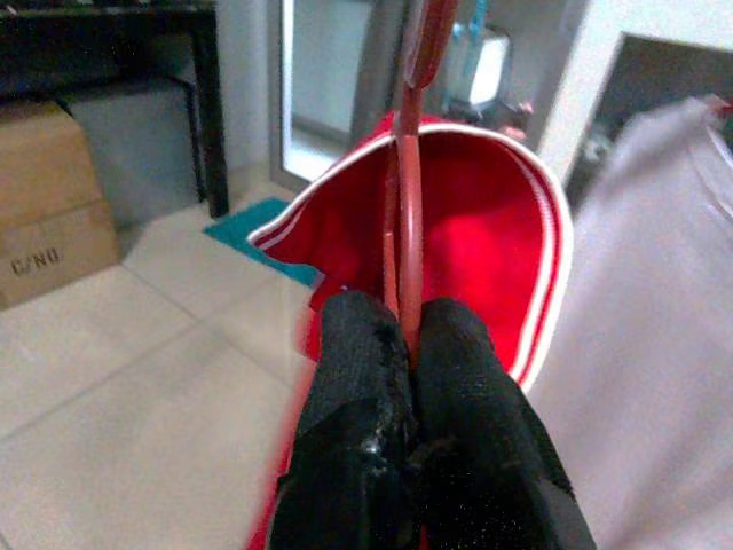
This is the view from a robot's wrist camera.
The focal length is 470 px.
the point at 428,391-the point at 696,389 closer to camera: point at 428,391
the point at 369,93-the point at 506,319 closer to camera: point at 506,319
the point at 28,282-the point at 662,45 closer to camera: point at 662,45
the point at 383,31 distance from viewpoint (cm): 106.7
